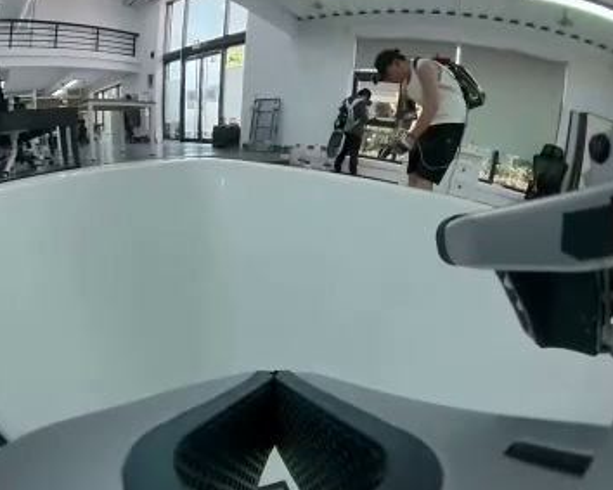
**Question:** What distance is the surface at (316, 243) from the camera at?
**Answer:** Approx. 41.5 centimetres

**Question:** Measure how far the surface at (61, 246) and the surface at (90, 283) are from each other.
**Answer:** Approx. 6.7 centimetres

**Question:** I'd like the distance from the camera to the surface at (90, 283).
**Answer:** Approx. 28.4 centimetres

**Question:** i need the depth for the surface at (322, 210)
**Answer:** Approx. 40.2 centimetres

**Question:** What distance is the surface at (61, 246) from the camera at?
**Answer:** Approx. 24.1 centimetres

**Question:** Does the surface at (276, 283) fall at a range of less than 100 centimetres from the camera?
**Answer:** Yes

